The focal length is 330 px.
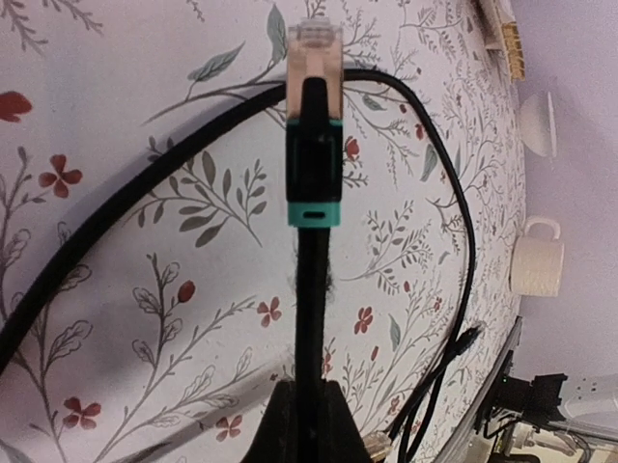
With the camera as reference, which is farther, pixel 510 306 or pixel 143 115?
pixel 510 306

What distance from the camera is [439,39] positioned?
237mm

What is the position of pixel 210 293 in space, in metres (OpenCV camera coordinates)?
(-0.034, 0.024, 0.113)

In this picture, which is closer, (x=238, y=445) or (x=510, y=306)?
(x=238, y=445)

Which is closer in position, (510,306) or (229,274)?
(229,274)

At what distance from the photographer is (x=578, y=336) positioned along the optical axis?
54.3cm

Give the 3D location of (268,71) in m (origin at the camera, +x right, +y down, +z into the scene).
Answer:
(-0.015, -0.063, 0.123)

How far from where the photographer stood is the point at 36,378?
2.72 inches

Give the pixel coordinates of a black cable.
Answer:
[312,317]

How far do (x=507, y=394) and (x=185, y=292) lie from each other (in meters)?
0.616

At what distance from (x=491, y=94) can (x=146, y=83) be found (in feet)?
1.321

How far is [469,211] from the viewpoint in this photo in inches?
11.43

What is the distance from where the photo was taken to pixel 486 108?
32.9 cm

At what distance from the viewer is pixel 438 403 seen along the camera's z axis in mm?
288

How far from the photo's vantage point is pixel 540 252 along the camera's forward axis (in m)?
0.431

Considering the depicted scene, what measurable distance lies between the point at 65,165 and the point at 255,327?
91 millimetres

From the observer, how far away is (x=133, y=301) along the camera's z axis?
0.093 metres

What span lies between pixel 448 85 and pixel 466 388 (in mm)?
364

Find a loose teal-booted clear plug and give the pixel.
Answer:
(314, 116)
